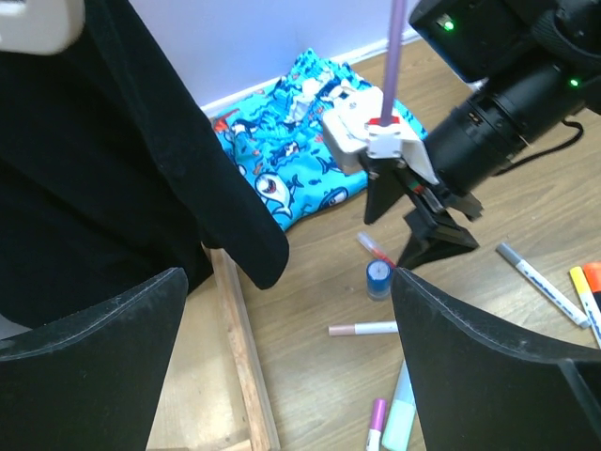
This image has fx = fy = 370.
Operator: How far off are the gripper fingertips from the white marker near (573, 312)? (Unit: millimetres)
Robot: 396
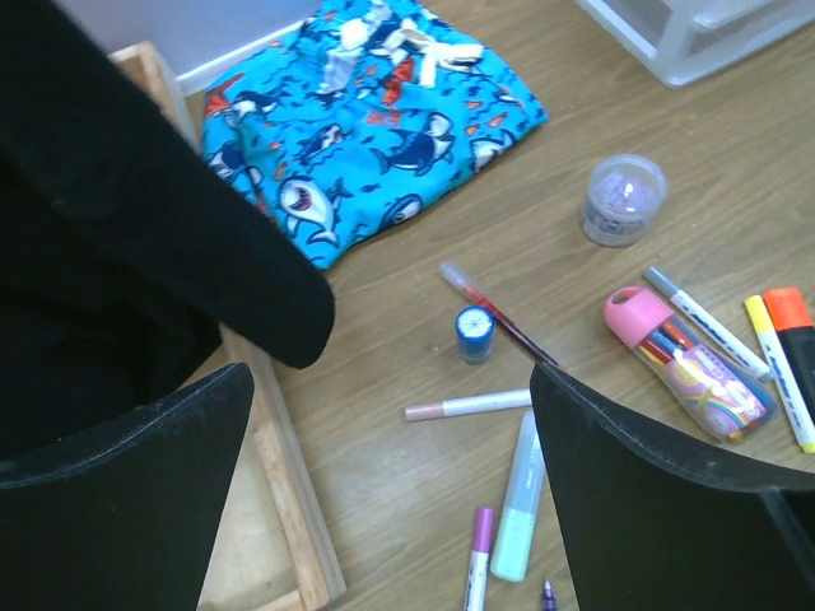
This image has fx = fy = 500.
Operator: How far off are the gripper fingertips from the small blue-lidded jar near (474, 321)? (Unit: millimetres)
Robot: 220
